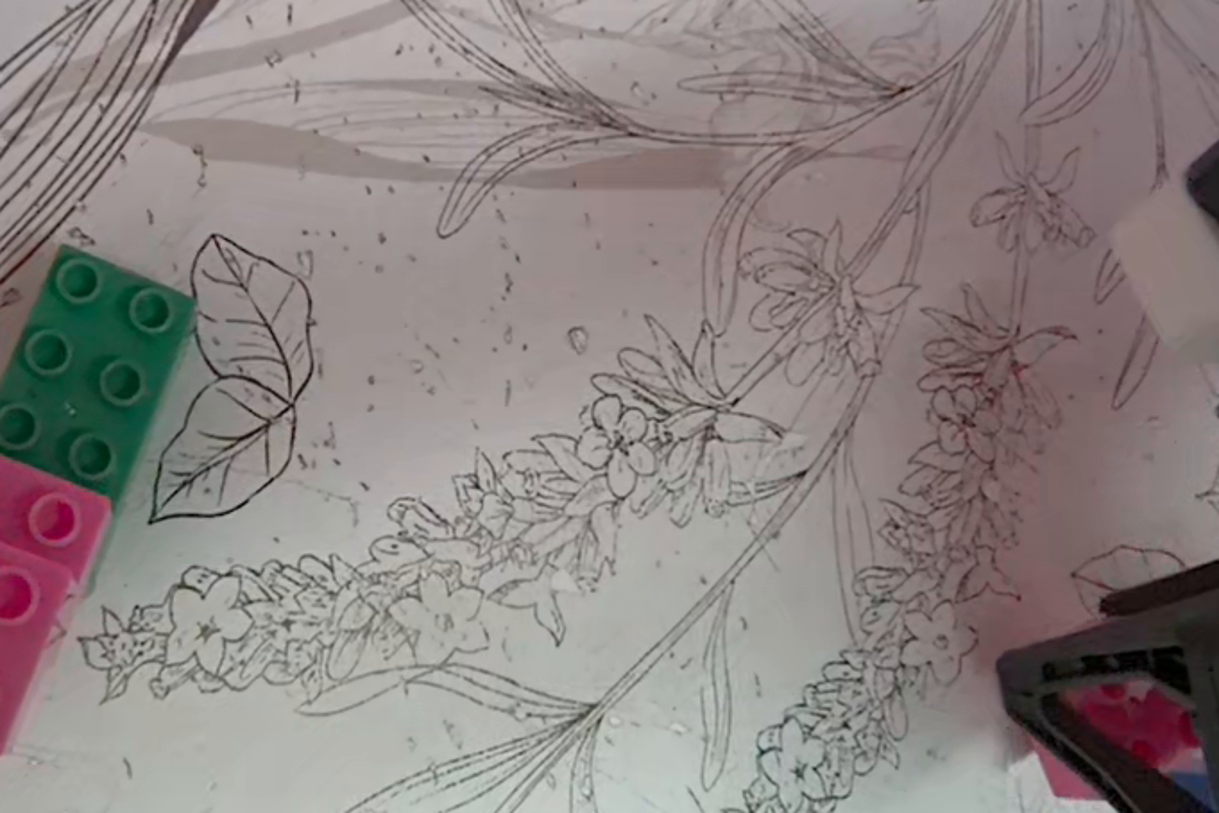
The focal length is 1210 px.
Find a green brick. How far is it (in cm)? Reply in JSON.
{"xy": [108, 326], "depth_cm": 25.7}
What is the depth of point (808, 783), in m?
0.29
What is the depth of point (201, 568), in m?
0.27
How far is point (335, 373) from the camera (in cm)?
28.7
